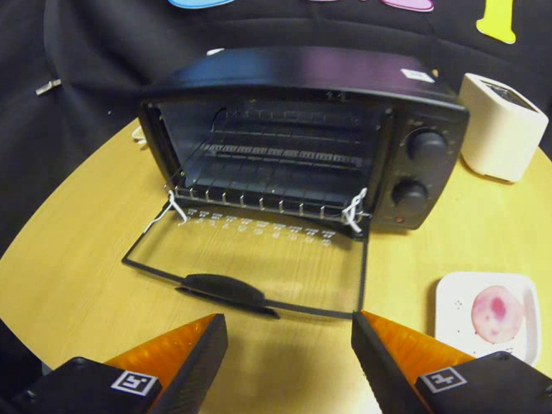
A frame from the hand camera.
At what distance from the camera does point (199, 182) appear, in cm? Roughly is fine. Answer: about 35 centimetres
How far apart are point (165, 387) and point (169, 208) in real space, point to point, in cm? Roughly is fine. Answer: about 35 centimetres
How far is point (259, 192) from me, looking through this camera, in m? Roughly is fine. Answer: about 0.33 metres
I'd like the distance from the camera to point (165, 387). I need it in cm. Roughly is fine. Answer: about 7 centimetres
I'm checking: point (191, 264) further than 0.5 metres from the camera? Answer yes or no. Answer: no
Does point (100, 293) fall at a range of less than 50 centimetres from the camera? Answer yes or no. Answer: yes
